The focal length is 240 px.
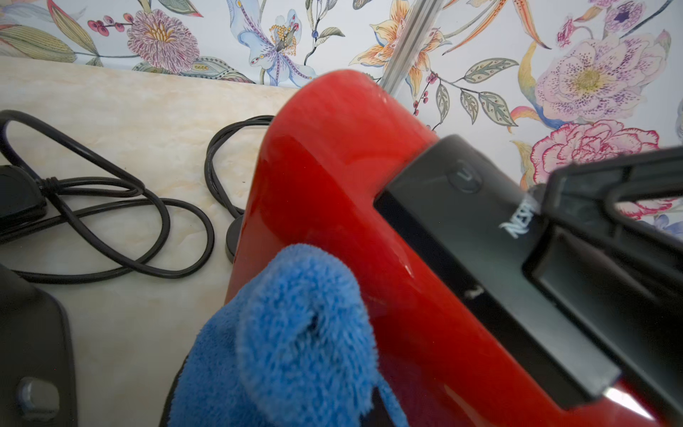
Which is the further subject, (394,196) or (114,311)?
(114,311)

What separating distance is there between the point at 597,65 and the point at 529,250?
44.8cm

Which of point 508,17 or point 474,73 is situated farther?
point 474,73

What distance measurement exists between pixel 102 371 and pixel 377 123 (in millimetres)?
235

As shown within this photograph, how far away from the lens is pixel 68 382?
0.485ft

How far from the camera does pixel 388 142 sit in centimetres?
9.0

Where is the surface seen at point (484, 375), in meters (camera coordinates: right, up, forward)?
(0.042, -0.045, 0.069)

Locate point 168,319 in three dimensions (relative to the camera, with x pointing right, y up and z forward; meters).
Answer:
(-0.138, -0.085, 0.194)

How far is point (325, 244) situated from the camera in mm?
92

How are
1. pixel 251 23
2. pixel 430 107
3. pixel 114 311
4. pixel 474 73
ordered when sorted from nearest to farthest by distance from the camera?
pixel 114 311
pixel 251 23
pixel 474 73
pixel 430 107

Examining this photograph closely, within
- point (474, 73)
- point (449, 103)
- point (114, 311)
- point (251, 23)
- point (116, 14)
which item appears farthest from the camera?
point (449, 103)

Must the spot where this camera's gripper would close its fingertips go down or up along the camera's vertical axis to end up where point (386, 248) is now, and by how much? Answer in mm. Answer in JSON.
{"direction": "up", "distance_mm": 38}

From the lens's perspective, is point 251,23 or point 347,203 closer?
point 347,203

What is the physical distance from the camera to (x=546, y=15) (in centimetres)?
36.5

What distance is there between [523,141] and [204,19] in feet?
1.808

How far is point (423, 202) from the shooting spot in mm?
74

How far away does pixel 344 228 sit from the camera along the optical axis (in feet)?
0.282

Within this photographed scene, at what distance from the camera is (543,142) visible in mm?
390

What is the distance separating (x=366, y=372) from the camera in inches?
2.18

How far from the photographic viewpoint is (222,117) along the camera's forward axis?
35.4 centimetres

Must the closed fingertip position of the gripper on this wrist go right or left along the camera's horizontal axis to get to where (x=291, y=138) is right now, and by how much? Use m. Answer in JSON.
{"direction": "left", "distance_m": 0.019}

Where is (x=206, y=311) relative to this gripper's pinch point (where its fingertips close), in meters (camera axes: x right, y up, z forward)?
(-0.114, -0.033, 0.111)

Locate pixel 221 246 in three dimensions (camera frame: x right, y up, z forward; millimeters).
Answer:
(-119, -37, 243)

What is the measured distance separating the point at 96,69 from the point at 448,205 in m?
0.468

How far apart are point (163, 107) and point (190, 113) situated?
32 millimetres

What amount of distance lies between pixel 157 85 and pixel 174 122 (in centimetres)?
8.1

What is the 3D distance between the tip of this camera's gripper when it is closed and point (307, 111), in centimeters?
8.8
